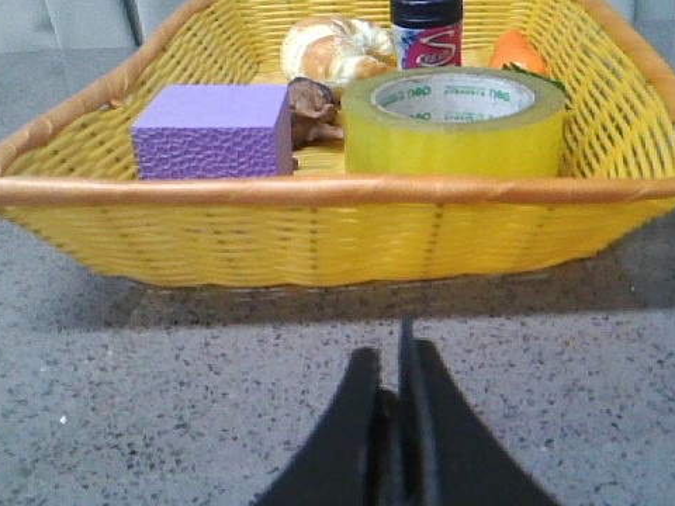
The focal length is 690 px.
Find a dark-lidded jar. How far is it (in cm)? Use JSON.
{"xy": [426, 24], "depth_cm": 44.0}
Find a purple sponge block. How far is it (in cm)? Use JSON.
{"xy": [210, 128], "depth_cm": 29.1}
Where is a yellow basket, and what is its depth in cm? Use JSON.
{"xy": [343, 226], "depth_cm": 25.8}
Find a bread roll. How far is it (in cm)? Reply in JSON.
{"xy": [335, 45], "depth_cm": 48.1}
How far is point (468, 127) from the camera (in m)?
0.305
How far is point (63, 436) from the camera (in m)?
0.231
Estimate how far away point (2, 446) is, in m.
0.228
